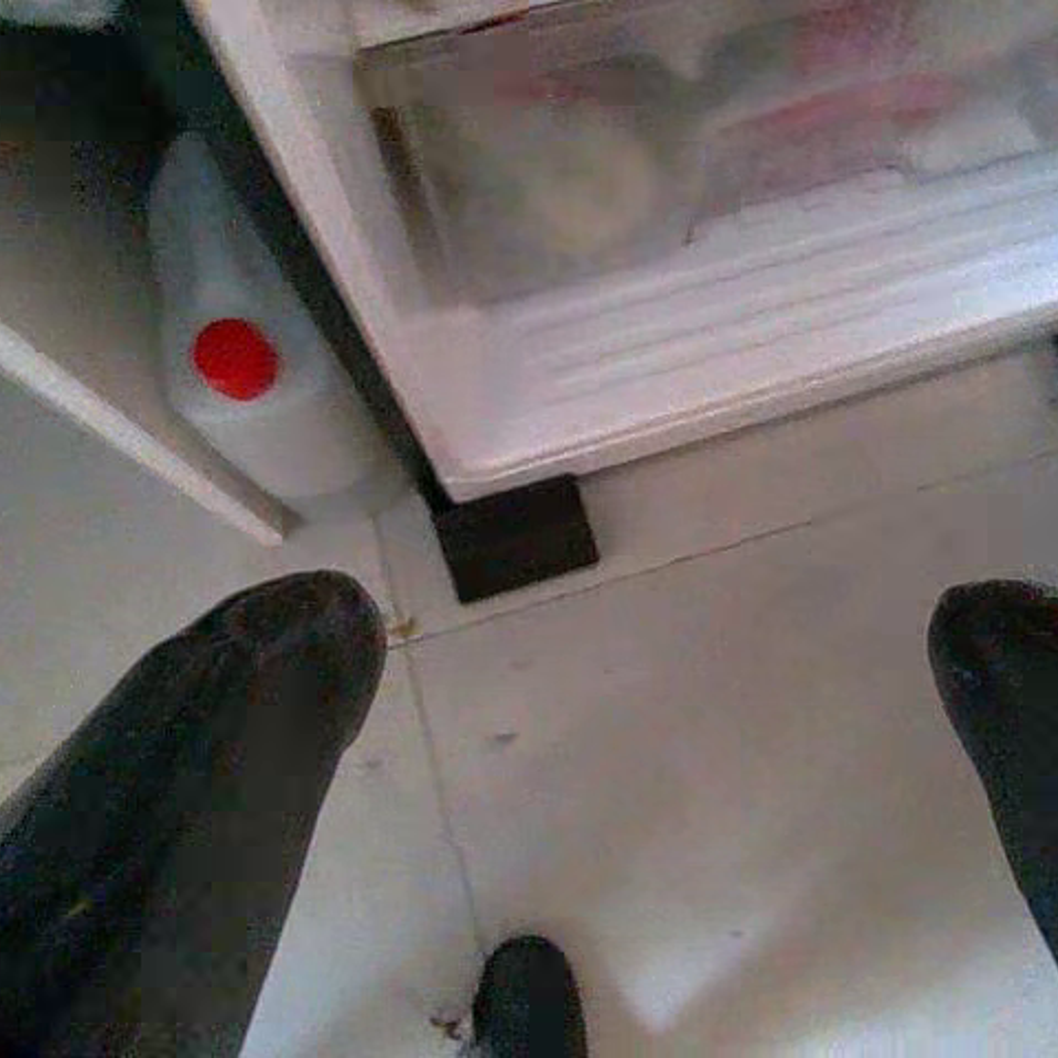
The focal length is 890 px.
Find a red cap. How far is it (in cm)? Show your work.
Pixel: (234, 358)
Endpoints: (209, 386), (261, 334)
Size in the image = √((261 − 209)² + (386 − 334)²) = 74 px
Actual size ≈ 3.9 cm
Depth = focal length × actual size / size in the image = 890 × 3.9 / 74 = 46.9 cm
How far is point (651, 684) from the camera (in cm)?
69.9
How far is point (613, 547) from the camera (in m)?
0.726
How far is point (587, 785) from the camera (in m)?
0.674
